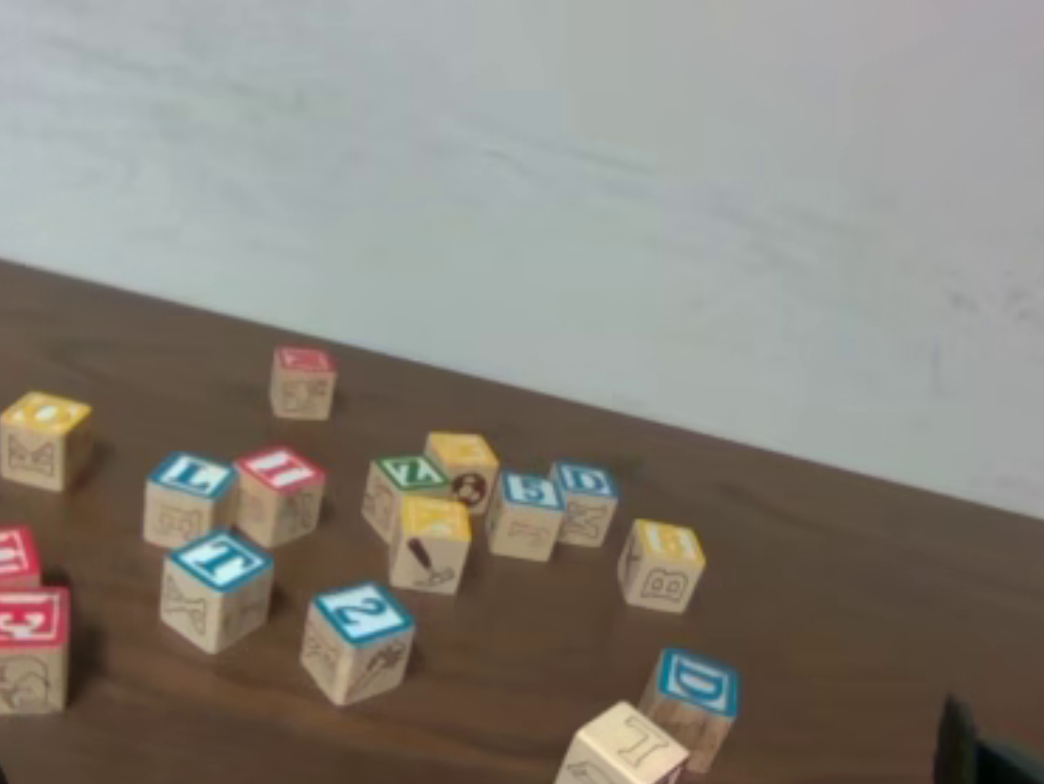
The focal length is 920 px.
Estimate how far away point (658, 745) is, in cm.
31.4
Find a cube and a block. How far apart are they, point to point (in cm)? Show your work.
Cube: pixel (624, 760), depth ~ 30.7 cm
Block: pixel (359, 624), depth ~ 33.3 cm
Offset across the image ~ 10.1 cm
Depth offset = 33.3 - 30.7 = 2.6 cm
Distance = sqrt(offset across the image**2 + depth offset**2) = sqrt(10.1**2 + 2.6**2) = 10.4 cm
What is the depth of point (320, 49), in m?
0.534
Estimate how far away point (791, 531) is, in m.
0.544
